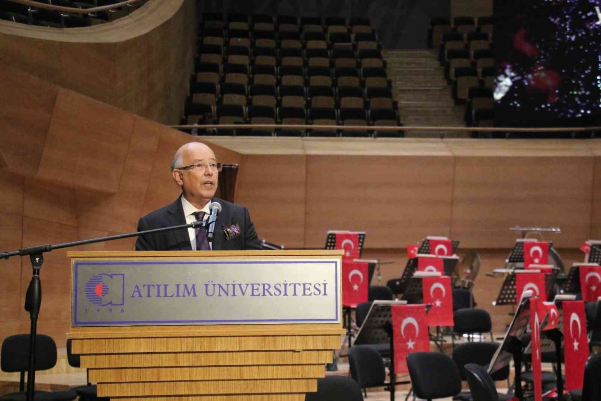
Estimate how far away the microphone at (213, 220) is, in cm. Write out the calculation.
Edges: (218, 202), (207, 238)
Actual span parallel to the image plane ≈ 12.4 cm
Span in pixels = sqrt((218 - 207)^2 + (238 - 202)^2) = 38 px
Focal length ≈ 1540 px
Depth = focal length * actual span / span in pixels = 1540 * 12.4 / 38 = 502.5 cm
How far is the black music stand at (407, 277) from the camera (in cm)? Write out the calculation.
Edges: (416, 257), (401, 292)
Actual span parallel to the image plane ≈ 43.3 cm
Span in pixels = sqrt((416 - 401)^2 + (292 - 257)^2) = 38 px
Depth = focal length * actual span / span in pixels = 1540 * 43.3 / 38 = 1754.8 cm
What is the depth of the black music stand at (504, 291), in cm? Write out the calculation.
Edges: (508, 272), (508, 305)
Actual span parallel to the image plane ≈ 31.0 cm
Span in pixels = 305 - 272 = 33 px
Depth = focal length * actual span / span in pixels = 1540 * 31.0 / 33 = 1446.7 cm
